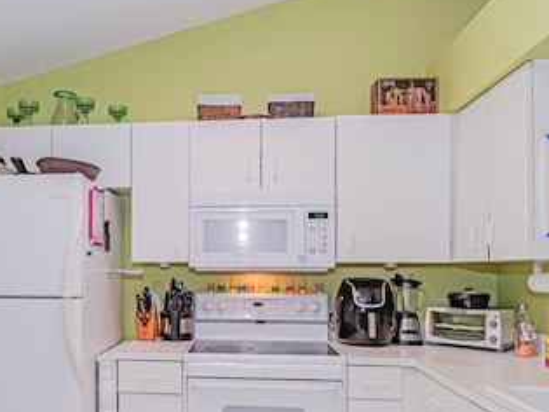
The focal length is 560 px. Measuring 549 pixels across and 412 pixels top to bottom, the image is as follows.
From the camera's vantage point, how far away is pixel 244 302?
308 cm

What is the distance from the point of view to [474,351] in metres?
2.79

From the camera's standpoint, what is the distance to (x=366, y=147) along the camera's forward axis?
2.98 meters

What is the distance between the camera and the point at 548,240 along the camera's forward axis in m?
2.27

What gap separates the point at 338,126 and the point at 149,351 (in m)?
1.46

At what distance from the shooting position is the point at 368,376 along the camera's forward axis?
2.55 metres

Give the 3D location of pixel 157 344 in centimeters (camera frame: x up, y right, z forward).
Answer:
(-73, -61, 282)

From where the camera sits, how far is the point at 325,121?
299cm

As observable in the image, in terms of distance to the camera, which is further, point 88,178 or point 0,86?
point 0,86

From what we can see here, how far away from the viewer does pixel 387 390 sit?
8.34 ft

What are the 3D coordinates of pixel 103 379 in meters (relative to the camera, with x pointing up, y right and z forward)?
(-0.80, -0.79, 2.43)

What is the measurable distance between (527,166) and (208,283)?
165 cm

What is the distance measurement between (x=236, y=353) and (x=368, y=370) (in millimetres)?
600

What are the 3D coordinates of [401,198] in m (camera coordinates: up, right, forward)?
(0.02, 0.61, 2.97)

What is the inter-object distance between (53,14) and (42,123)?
2.44 ft

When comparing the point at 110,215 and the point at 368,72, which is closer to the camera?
the point at 110,215

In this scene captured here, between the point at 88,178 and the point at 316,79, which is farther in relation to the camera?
the point at 316,79

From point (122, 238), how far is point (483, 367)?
193cm

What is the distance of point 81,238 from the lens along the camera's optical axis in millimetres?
2349

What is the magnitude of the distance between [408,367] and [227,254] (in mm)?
1002

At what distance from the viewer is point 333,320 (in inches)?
123
